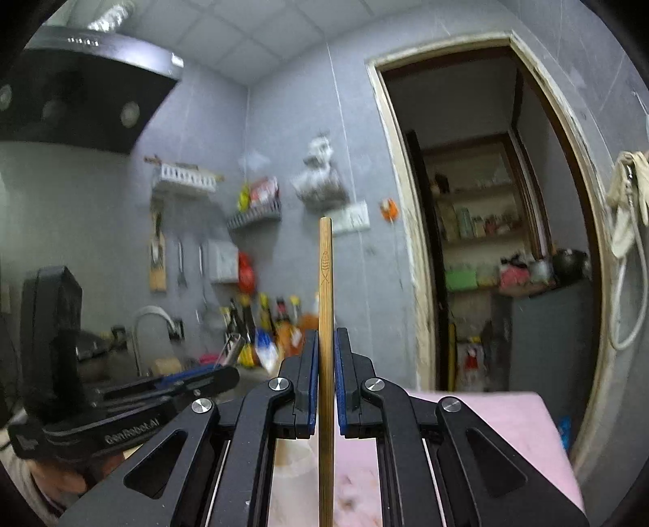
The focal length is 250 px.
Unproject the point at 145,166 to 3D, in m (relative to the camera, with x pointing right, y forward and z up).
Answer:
(-0.687, 0.732, 0.408)

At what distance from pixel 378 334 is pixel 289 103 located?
1.134m

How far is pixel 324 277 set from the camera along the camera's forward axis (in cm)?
13.1

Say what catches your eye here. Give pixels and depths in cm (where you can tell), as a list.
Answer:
- doorway (499, 243): 161.9 cm
- range hood (81, 89)
- pink flowered tablecloth (487, 418)
- wooden chopstick (325, 284): 12.8 cm

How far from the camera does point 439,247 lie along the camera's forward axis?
1.471 metres

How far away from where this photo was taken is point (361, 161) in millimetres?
842

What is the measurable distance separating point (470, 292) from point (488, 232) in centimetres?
50.5

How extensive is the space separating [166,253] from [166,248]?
1.9cm

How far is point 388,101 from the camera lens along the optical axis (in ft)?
2.606

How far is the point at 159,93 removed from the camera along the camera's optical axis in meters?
0.438

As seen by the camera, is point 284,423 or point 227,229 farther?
point 227,229

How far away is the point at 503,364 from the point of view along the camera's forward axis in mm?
948

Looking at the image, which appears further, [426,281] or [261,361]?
[261,361]

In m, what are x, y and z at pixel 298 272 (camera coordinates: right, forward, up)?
(-0.091, 0.981, -0.007)

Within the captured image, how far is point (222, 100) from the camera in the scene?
1066 millimetres

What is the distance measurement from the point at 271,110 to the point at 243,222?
0.647 m

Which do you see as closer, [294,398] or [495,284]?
[294,398]

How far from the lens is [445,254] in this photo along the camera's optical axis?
187.3 cm
